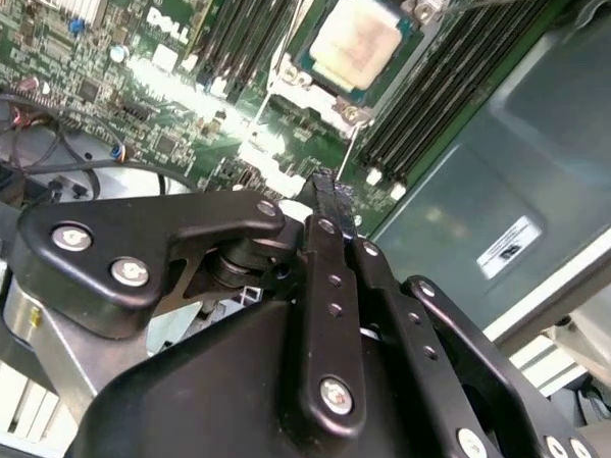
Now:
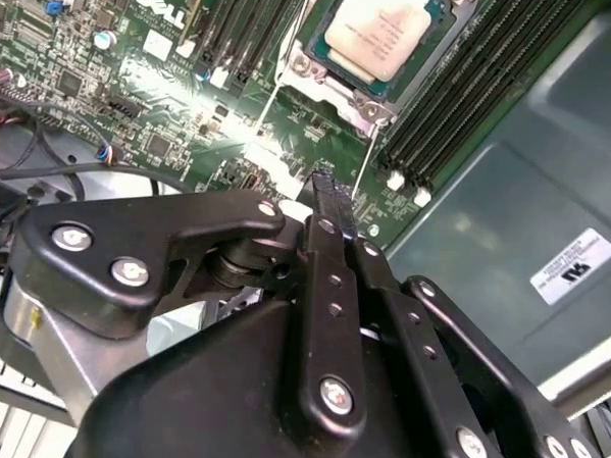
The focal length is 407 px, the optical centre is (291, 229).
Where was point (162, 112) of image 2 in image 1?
[169, 115]
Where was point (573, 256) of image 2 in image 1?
[509, 239]
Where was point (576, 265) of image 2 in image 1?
[511, 246]
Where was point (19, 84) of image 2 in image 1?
[44, 91]
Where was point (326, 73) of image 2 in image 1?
[312, 82]
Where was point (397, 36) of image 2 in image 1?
[373, 50]
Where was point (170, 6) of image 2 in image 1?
[176, 24]
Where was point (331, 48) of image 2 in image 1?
[315, 60]
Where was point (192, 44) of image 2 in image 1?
[195, 57]
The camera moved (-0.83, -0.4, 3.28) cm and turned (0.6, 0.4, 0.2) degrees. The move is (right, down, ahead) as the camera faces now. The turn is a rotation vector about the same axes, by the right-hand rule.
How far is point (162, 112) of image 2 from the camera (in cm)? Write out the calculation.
Match in image 1: (169, 115)
Lens distortion: small
Without the rotation = (169, 115) rotated by (-0.6, -0.4, -0.2) degrees = (166, 120)
Parallax in y = 120 − 112 = 8 px, too small to triangulate
Estimated depth ≈ 23.7 cm
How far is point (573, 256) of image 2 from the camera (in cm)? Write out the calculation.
Match in image 1: (509, 239)
Lens distortion: small
Without the rotation = (509, 239) rotated by (-0.6, -0.4, -0.2) degrees = (505, 242)
Parallax in x = 505 − 573 = -68 px
Pixels from centre = 505 − 291 = 214 px
Depth = (focal length × move right − pixels from centre × move ahead) / parallax = (407 × (-0.83) − 214 × 3.28) / (-68) = (-337.81 − 701.92) / (-68) = -1039.73 / (-68) = 15.3 cm
